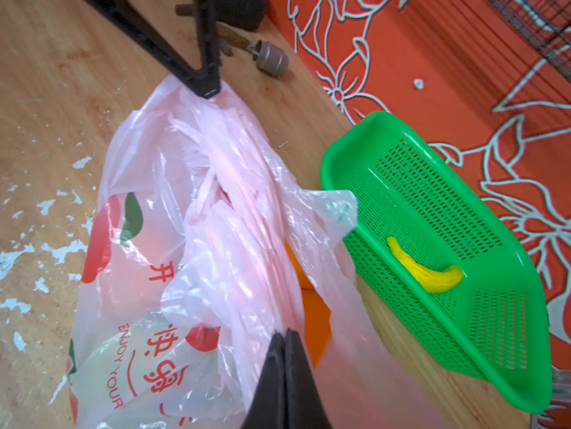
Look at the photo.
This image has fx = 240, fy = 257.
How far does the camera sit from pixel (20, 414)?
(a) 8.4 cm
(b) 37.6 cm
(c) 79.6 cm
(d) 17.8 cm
d
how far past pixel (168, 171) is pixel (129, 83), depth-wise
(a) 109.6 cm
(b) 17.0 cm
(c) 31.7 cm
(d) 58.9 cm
b
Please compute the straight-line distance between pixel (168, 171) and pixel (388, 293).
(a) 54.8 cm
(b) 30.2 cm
b
